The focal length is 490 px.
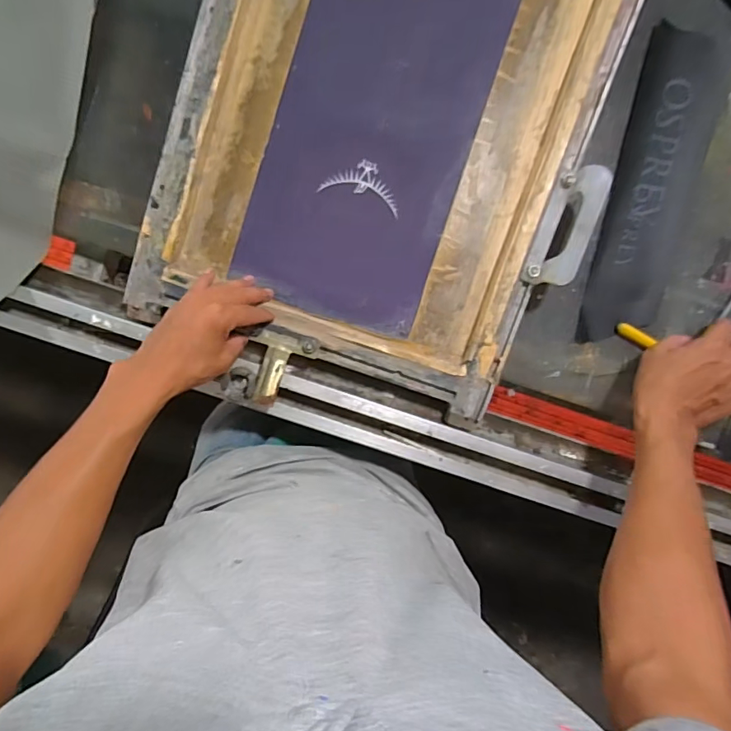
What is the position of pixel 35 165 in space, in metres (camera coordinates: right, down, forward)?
(-0.362, -0.216, 0.535)

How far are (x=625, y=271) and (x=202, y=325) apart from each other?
0.460m

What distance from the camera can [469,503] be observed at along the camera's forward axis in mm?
1714

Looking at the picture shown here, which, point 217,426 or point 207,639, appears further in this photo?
point 217,426

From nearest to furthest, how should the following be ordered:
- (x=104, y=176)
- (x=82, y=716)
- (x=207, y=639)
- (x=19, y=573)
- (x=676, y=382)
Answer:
(x=82, y=716) < (x=207, y=639) < (x=19, y=573) < (x=676, y=382) < (x=104, y=176)

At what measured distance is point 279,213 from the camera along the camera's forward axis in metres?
0.563

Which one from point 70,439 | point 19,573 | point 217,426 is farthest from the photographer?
point 217,426

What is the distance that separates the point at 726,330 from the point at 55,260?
774 millimetres

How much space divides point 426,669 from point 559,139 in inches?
20.42

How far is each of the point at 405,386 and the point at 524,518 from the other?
49.33 inches

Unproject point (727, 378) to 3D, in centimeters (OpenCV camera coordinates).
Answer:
(34.8, 1.7, 50.5)

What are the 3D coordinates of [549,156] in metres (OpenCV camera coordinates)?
(0.188, -0.212, 0.551)

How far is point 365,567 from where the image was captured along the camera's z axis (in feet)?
1.046

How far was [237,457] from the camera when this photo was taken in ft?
1.822

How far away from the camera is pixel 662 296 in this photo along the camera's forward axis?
1.889 feet

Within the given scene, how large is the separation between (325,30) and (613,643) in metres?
0.637

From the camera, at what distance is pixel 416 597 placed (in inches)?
13.44

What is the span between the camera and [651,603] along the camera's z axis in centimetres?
38.4

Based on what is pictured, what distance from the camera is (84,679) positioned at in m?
0.213

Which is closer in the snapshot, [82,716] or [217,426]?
[82,716]

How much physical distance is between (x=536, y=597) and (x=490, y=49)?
5.089 ft

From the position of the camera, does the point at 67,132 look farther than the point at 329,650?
Yes

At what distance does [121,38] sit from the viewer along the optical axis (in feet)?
1.773
